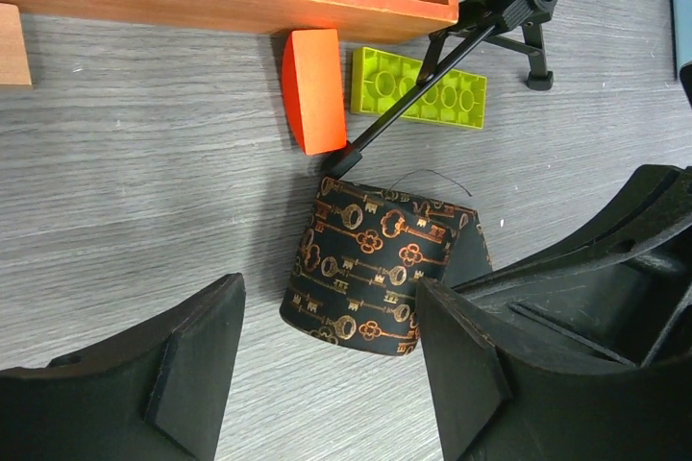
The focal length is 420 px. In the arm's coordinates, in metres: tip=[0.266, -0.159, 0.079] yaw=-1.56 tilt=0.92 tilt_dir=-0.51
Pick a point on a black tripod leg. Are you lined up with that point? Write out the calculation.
Black tripod leg: at (342, 158)
Going straight down, the gripper lands at: (255, 256)
Error right in the image ≈ 0.039 m
Error up in the image ≈ 0.048 m
Image right, in the arm's axes = (cos(yaw), sin(yaw)) = (cos(-1.56), sin(-1.56)) = (0.011, -1.000)
Image up, in the arm's axes = (-sin(yaw), cos(yaw)) = (1.000, 0.011)
Move = error right × image right + error up × image up = 0.039 × (0.011, -1.000) + 0.048 × (1.000, 0.011) = (0.048, -0.038) m
Goal = tip + move = (0.266, -0.159) + (0.048, -0.038) = (0.314, -0.197) m
Length of the move = √(0.048² + (-0.038)²) = 0.061 m
Lined up (within 0.02 m)? 0.061 ≥ 0.02, so no
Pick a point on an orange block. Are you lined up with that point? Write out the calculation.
Orange block: at (310, 64)
Going straight down, the gripper lands at: (255, 256)
Error right in the image ≈ 0.019 m
Error up in the image ≈ 0.089 m
Image right, in the arm's axes = (cos(yaw), sin(yaw)) = (cos(-1.56), sin(-1.56)) = (0.011, -1.000)
Image up, in the arm's axes = (-sin(yaw), cos(yaw)) = (1.000, 0.011)
Move = error right × image right + error up × image up = 0.019 × (0.011, -1.000) + 0.089 × (1.000, 0.011) = (0.089, -0.018) m
Goal = tip + move = (0.266, -0.159) + (0.089, -0.018) = (0.355, -0.177) m
Length of the move = √(0.089² + (-0.018)²) = 0.091 m
Lined up (within 0.02 m)? 0.091 ≥ 0.02, so no
